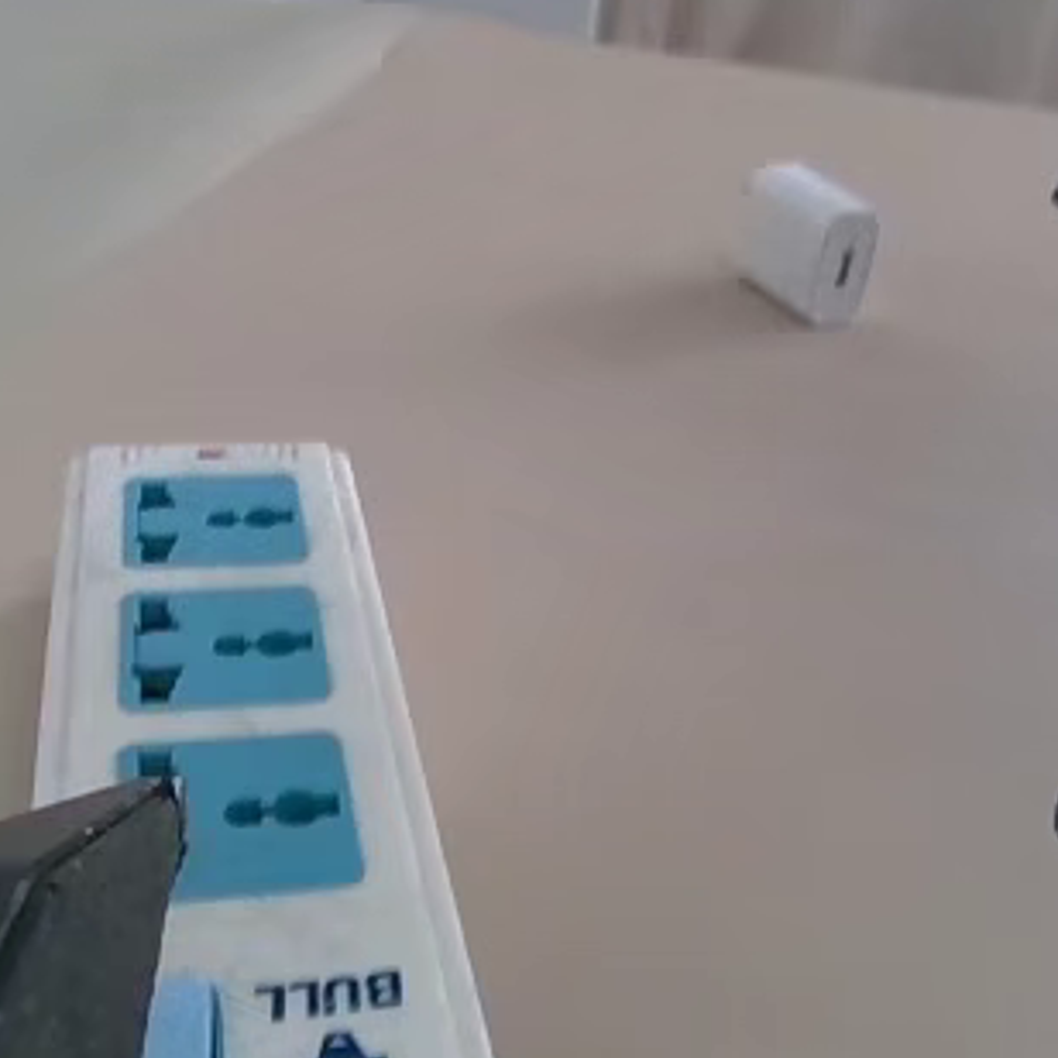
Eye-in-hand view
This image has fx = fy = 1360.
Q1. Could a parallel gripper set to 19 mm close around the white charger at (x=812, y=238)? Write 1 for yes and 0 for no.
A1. 0

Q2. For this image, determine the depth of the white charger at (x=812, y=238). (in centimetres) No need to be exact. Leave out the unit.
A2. 42

